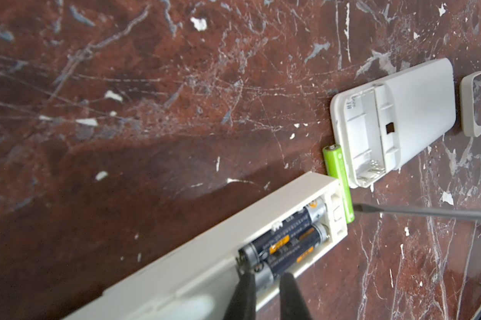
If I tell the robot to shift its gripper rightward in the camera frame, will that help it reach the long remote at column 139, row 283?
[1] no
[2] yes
1

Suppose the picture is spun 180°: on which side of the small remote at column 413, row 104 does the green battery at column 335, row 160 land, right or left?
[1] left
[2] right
2

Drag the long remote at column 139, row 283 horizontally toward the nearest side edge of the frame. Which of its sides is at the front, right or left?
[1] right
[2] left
2

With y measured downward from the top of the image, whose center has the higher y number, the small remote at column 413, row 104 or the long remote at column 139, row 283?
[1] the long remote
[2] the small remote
1

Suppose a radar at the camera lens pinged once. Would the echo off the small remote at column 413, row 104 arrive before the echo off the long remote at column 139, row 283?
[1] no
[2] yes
1

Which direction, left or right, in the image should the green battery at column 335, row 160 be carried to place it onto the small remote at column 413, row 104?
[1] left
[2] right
2

